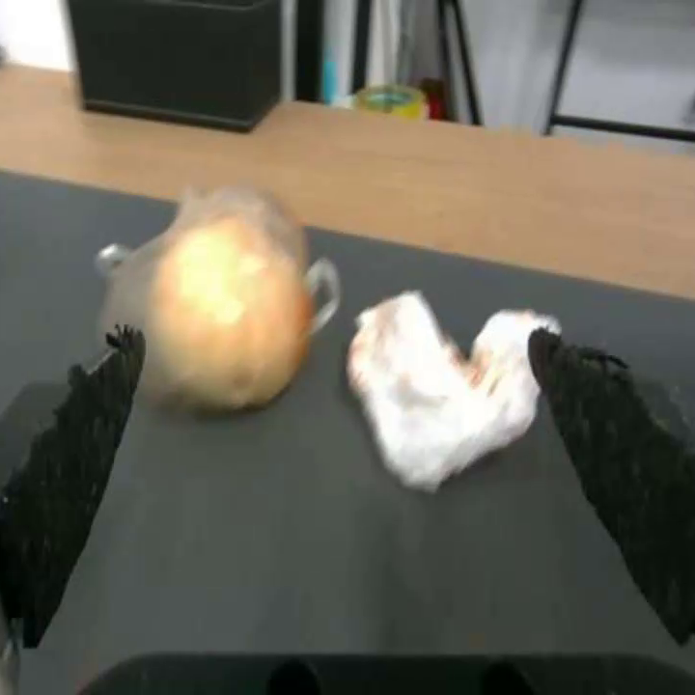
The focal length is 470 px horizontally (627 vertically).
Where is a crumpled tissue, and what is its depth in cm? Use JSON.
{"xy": [439, 395], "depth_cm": 17.9}
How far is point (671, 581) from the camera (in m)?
0.080
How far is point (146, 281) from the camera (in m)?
0.194
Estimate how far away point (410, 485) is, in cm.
18.1
